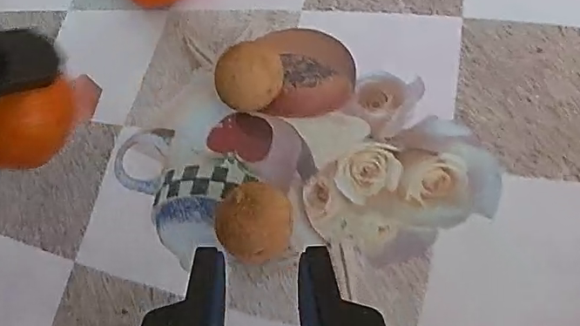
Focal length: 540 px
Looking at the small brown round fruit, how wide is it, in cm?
2.6 cm wide.
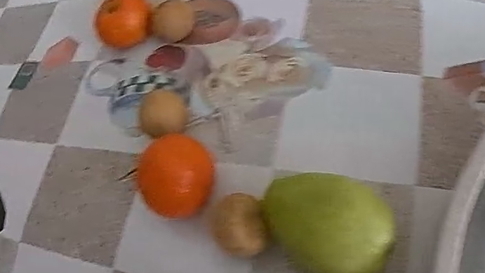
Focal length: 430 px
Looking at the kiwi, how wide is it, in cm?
2.3 cm wide.
